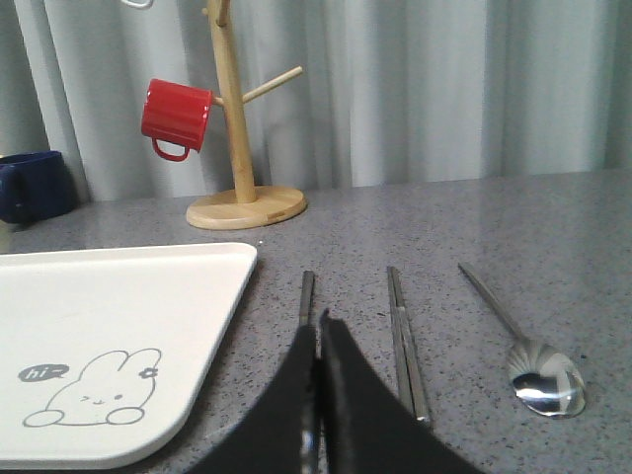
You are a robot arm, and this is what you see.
(1) Depth of point (300, 422) from the viewer?
Solution: 7.4 cm
(2) Distance of point (130, 52) from the lens?
Solution: 65.4 cm
(3) Is point (399, 396) less than 14 cm away from where the picture was taken? (yes/no)
Solution: no
(4) Is point (271, 327) further away from the camera than point (262, 106)? (yes/no)
Solution: no
(5) Is the distance from the camera to point (162, 394) smaller than the distance from the camera to point (415, 17)? (yes/no)
Solution: yes
(6) Roughly how far is point (399, 396) from point (415, 17) in the actual scene?
Solution: 49.9 cm
(7) Any idea how far point (300, 422) is from point (162, 394)?
Solution: 23.3 cm
